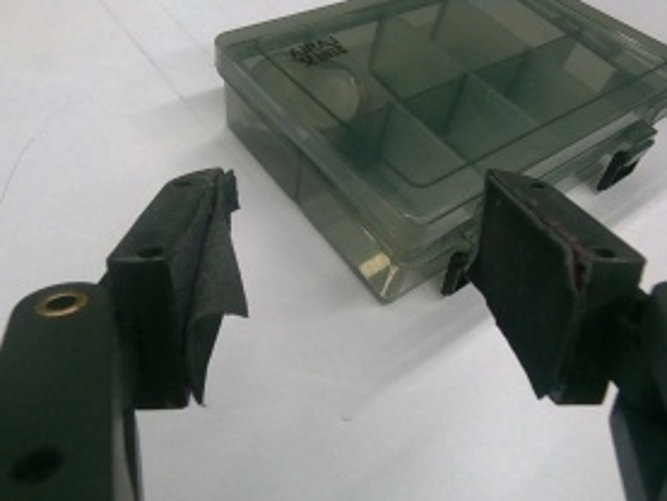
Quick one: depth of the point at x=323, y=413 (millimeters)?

Approximately 183 mm.

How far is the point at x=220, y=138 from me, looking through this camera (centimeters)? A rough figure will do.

It's roughly 25 cm from the lens.

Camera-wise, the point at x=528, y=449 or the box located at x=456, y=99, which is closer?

The point at x=528, y=449, by the look of it.

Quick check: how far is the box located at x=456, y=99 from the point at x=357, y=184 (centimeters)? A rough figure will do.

It's about 8 cm.

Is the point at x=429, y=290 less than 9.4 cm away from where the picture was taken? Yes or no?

no

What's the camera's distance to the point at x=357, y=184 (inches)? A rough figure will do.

Depth: 7 in.

